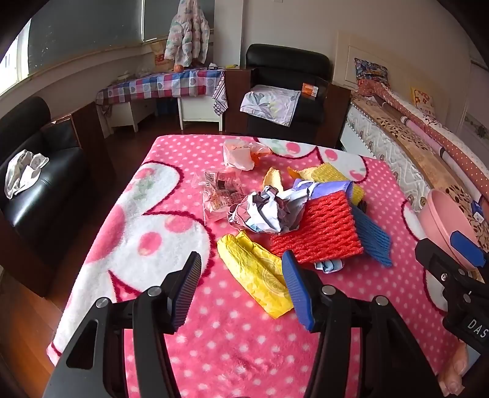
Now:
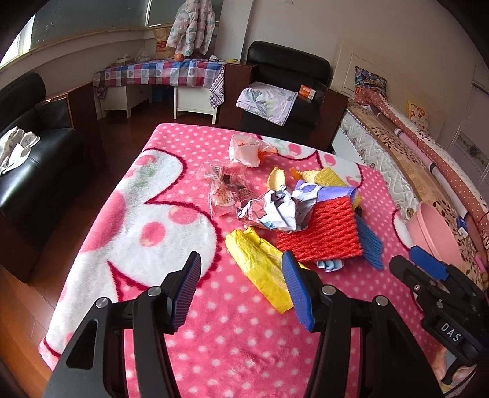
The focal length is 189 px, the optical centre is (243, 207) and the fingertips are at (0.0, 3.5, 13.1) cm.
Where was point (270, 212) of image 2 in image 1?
[254, 215]
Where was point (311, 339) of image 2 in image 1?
[309, 346]
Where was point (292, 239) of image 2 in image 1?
[286, 241]
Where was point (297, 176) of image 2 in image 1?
[294, 175]
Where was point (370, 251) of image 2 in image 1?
[376, 247]
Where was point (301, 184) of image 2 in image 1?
[298, 183]
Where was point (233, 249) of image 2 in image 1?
[224, 255]
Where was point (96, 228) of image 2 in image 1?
[99, 240]
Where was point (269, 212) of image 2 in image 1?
[252, 215]
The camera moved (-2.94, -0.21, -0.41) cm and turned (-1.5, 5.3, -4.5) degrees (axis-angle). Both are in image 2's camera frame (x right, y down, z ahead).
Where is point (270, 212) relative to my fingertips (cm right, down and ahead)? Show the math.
Same point in image 1: (254, 215)
Lens distortion: small
Without the rotation = (254, 215) rotated by (1.5, -5.3, 4.5) degrees = (236, 210)
Shift in x = 236 - 270 = -34 px
Pixels from centre = 236 - 243 = -7 px
Depth = (focal length * move right - pixels from centre * move ahead) / shift = (189 * (-2.94) - (-7) * (-0.41)) / (-34) = (-555.66 - 2.87) / (-34) = -558.53 / (-34) = 16.4 cm
Right of the camera = (x - centre x) * depth / focal length = (270 - 243) * 16.4 / 189 = 2.3 cm
Down from the camera = (y - centre y) * depth / focal length = (212 - 207) * 16.4 / 189 = 0.4 cm
From the fingertips = (right, down, depth) - fingertips = (2.3, 0.4, 16.4) - (0.0, 3.5, 13.1) = (2.3, -3.1, 3.3) cm
Is that point where the fingertips would close? no
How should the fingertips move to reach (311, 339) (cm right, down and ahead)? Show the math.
Same point in image 1: (309, 346)
Lens distortion: too large to triangulate
Estimated depth: about 14.3 cm
Right of the camera: about 6.8 cm
Down from the camera: about 13.0 cm
From the fingertips = (right, down, depth) - fingertips = (6.8, 13.0, 14.3) - (0.0, 3.5, 13.1) = (6.8, 9.5, 1.2) cm
Is that point where the fingertips would close? no
